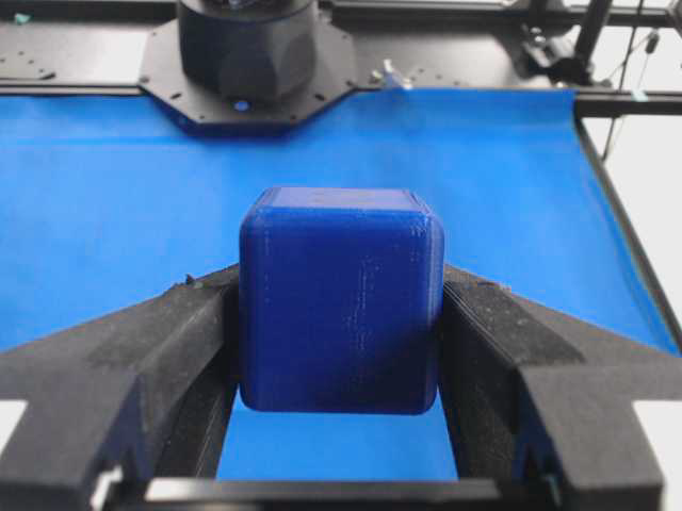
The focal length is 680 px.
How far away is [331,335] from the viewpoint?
13.0 cm

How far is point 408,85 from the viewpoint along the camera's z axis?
62.1 cm

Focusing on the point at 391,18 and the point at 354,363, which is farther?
the point at 391,18

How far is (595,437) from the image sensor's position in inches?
3.28

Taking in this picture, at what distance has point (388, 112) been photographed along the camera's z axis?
618 mm

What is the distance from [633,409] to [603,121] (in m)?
0.616

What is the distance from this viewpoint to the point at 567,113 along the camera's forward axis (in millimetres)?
632

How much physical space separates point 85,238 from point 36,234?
37 mm

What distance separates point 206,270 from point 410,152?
0.703 ft

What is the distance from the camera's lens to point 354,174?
22.51 inches

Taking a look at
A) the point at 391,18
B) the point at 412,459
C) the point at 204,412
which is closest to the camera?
the point at 204,412

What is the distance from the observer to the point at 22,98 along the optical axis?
0.610 metres

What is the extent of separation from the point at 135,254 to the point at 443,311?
1.320ft

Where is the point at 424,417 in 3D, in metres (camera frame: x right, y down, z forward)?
(0.060, 0.106, 0.430)

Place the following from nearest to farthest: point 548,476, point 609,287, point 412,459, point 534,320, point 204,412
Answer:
1. point 548,476
2. point 534,320
3. point 204,412
4. point 412,459
5. point 609,287

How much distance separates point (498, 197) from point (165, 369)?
0.497m

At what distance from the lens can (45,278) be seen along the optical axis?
483 mm

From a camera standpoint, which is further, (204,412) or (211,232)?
(211,232)

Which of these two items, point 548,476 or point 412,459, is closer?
point 548,476

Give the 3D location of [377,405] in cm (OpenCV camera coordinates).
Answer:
(0.9, 3.0, 13.2)

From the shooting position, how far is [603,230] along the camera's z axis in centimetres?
54.6

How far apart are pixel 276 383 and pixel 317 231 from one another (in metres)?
0.032

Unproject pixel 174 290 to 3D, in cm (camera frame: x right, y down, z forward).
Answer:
(-3.1, 0.8, 13.4)
